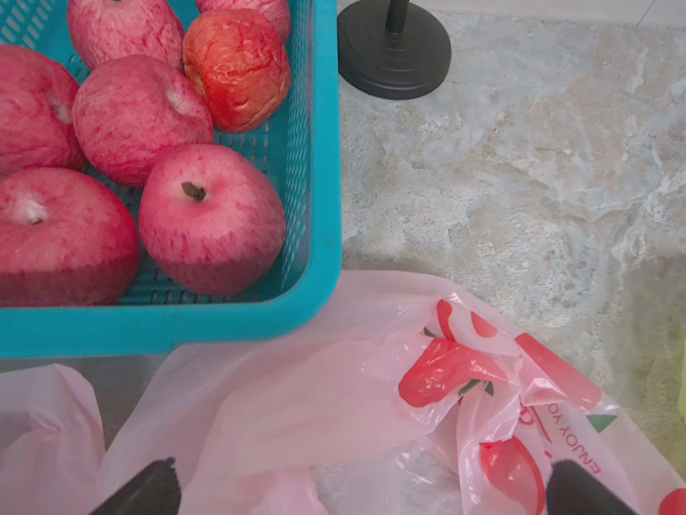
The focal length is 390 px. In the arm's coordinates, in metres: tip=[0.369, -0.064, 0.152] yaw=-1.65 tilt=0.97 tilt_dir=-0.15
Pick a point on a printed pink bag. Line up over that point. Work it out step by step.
Printed pink bag: pixel (428, 400)
Spot straight below the gripper: (338, 472)
Offset right in the picture ≈ 0.041 m
Offset up in the picture ≈ 0.029 m
Picture right, in the arm's axes = (cos(yaw), sin(yaw)) = (cos(-1.65), sin(-1.65)) = (-0.079, -0.997)
Picture up, in the arm's axes = (-sin(yaw), cos(yaw)) = (0.997, -0.079)
Move = offset right · picture right + offset up · picture up = 0.041 · (-0.079, -0.997) + 0.029 · (0.997, -0.079) = (0.026, -0.043) m
Goal = tip + move = (0.369, -0.064) + (0.026, -0.043) = (0.395, -0.107) m
Distance to move = √(0.026² + (-0.043)²) = 0.050 m
Lined up to begin with (within 0.02 m)? 0.050 ≥ 0.02, so no
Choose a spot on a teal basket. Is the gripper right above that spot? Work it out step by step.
Teal basket: pixel (65, 333)
Spot straight below the gripper: (338, 472)
Offset right in the picture ≈ -0.101 m
Offset up in the picture ≈ 0.040 m
Picture right, in the arm's axes = (cos(yaw), sin(yaw)) = (cos(-1.65), sin(-1.65)) = (-0.079, -0.997)
Picture up, in the arm's axes = (-sin(yaw), cos(yaw)) = (0.997, -0.079)
Move = offset right · picture right + offset up · picture up = -0.101 · (-0.079, -0.997) + 0.040 · (0.997, -0.079) = (0.048, 0.098) m
Goal = tip + move = (0.369, -0.064) + (0.048, 0.098) = (0.417, 0.034) m
Distance to move = √(0.048² + 0.098²) = 0.109 m
Lined up (within 0.02 m)? 0.109 ≥ 0.02, so no
